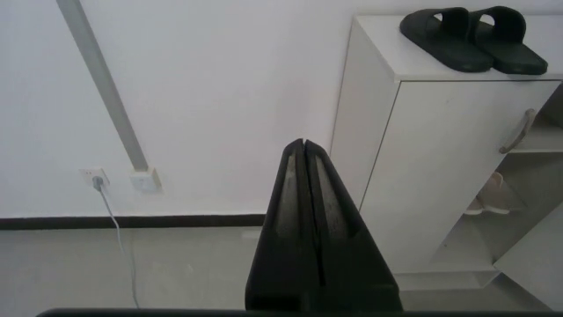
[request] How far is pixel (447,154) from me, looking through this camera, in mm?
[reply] The camera is 494 millimeters from pixel (447,154).
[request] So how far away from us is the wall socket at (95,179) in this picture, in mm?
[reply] Around 856 millimeters.
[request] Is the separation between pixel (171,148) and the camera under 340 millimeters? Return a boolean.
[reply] false
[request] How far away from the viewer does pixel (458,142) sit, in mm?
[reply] That's 477 millimeters.
